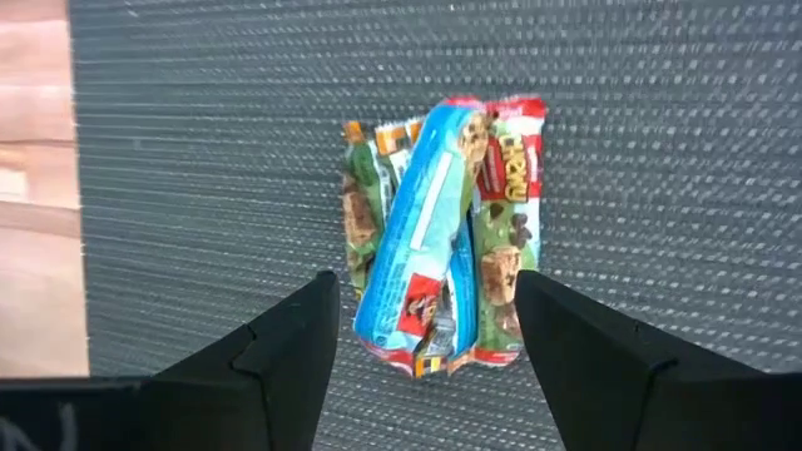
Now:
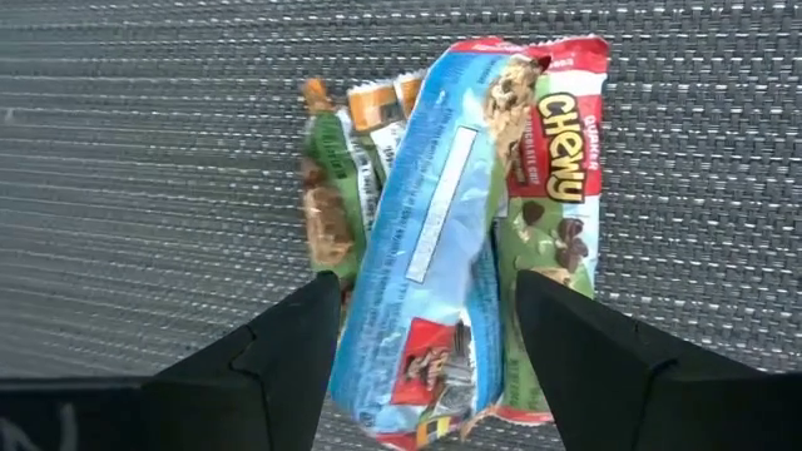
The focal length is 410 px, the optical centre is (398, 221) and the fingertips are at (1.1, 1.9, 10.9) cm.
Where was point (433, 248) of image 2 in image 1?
[426, 227]
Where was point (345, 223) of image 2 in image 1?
[371, 216]
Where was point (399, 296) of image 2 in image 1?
[404, 258]
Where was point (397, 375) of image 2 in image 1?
[402, 310]
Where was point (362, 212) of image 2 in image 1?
[382, 209]
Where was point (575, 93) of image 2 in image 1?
[522, 132]
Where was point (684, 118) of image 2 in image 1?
[599, 149]
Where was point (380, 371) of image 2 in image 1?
[390, 308]
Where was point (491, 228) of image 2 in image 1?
[467, 218]
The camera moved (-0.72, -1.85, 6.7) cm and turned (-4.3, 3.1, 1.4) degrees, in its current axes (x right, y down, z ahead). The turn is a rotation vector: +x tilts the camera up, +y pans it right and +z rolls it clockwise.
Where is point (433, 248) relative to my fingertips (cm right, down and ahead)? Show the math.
In image 1: (426, 227)
Lens distortion: small
Corrected for the turn = (426, 227) rotated by (4.3, -3.1, -1.4) degrees = (404, 196)
Parallax in y = 196 - 248 = -52 px
Pixels from centre = 196 - 221 = -25 px
Depth = (focal length × move down - pixels from centre × move ahead) / parallax = (410 × (-1.85) - (-25) × 6.7) / (-52) = (-758.5 - (-167.5)) / (-52) = -591 / (-52) = 11.4 cm
Right of the camera = (x - centre x) × depth / focal length = (433 - 398) × 11.4 / 410 = 1.0 cm
Down from the camera = (y - centre y) × depth / focal length = (248 - 221) × 11.4 / 410 = 0.8 cm
Offset = (right, down, depth) - fingertips = (1.0, 0.8, 11.4) - (1.1, 1.9, 10.9) = (-0.1, -1.1, 0.5) cm
Between the fingers? maybe
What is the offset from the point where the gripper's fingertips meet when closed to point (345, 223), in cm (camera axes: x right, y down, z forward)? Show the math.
In image 1: (371, 216)
Lens distortion: small
Corrected for the turn = (371, 216) rotated by (4.3, -3.1, -1.4) degrees = (348, 186)
Parallax in y = 186 - 223 = -37 px
Pixels from centre = 186 - 221 = -35 px
Depth = (focal length × move down - pixels from centre × move ahead) / parallax = (410 × (-1.85) - (-35) × 6.7) / (-37) = (-758.5 - (-234.5)) / (-37) = -524 / (-37) = 14.2 cm
Right of the camera = (x - centre x) × depth / focal length = (345 - 398) × 14.2 / 410 = -1.8 cm
Down from the camera = (y - centre y) × depth / focal length = (223 - 221) × 14.2 / 410 = 0.1 cm
Offset = (right, down, depth) - fingertips = (-1.8, 0.1, 14.2) - (1.1, 1.9, 10.9) = (-2.9, -1.8, 3.3) cm
Between the fingers? no
